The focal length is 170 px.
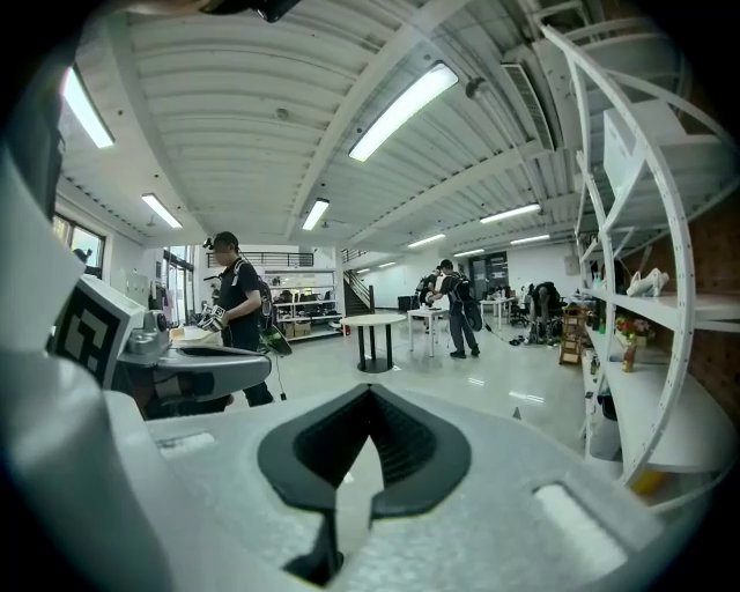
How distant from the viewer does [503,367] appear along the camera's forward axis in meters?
1.991

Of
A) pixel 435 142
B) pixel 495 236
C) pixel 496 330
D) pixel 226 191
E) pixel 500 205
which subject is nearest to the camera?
pixel 435 142

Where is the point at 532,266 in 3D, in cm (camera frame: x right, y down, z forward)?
(488.1, -93.2, 417.3)

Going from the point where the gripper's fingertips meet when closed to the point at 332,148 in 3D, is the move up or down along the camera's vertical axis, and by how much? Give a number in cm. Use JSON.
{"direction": "up", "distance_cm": 159.4}

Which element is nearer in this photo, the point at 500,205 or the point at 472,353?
the point at 472,353

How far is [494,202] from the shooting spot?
3.002 meters

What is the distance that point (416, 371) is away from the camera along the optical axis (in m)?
2.256

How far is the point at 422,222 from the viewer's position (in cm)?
415.1

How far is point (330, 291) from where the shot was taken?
16.019 feet

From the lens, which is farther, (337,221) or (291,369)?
(337,221)

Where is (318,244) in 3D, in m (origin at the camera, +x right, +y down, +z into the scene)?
(-1.497, -1.462, 4.625)

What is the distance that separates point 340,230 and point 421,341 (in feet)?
11.224

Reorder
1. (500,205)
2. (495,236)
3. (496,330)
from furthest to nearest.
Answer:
1. (495,236)
2. (496,330)
3. (500,205)

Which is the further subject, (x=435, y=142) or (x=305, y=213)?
(x=305, y=213)

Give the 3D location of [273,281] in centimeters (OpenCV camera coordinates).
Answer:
(-235.4, -36.9, 382.0)

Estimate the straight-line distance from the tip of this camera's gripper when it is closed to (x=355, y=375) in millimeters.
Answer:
2405

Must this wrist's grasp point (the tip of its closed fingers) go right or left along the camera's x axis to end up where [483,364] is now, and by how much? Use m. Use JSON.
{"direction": "right", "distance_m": 1.619}

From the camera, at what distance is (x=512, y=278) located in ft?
14.818

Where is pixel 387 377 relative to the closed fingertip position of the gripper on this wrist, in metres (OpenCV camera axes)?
(0.212, 1.006, 2.061)

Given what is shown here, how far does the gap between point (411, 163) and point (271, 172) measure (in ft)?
6.452

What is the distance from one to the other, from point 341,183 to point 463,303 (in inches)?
103.77

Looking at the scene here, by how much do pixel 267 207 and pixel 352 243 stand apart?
262.8 centimetres

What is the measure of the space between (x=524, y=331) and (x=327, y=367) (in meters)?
4.527

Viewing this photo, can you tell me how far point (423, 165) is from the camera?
2.112m

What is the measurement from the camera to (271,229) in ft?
12.089

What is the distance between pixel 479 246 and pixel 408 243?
7.300 ft

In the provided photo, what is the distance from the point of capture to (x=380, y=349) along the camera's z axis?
329.1 centimetres
